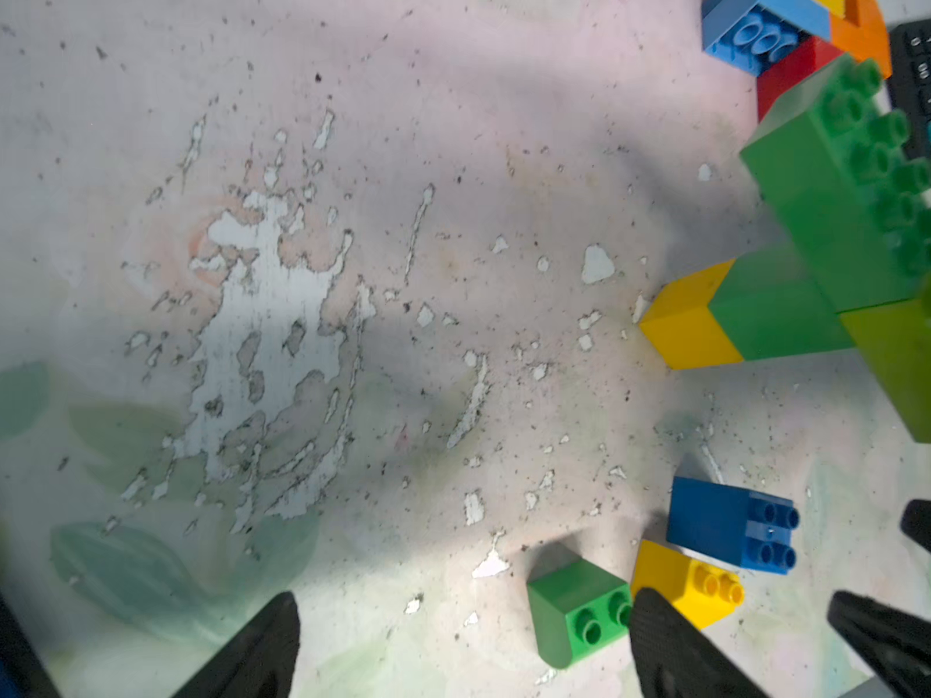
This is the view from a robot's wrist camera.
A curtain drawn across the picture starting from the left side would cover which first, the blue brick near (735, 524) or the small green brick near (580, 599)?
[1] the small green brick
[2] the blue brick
[1] the small green brick
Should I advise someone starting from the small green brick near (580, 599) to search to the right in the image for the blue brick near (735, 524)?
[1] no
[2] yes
[2] yes
